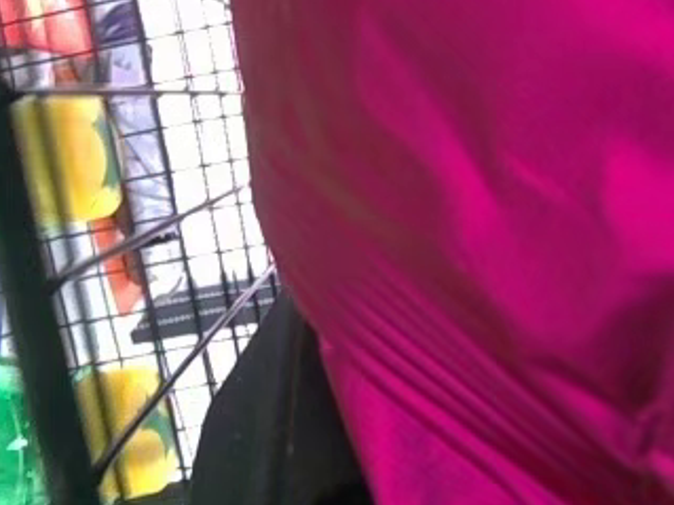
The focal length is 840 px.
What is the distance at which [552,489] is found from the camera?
6.4cm

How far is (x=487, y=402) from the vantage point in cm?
6.4

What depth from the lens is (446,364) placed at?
0.210 feet

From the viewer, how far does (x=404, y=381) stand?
0.066 metres

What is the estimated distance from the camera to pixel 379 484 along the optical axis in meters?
0.066

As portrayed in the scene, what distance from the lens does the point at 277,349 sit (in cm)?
7.3

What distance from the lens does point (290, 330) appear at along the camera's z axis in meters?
0.073

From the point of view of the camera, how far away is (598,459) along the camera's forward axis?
62 mm

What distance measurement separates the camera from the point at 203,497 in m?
0.069
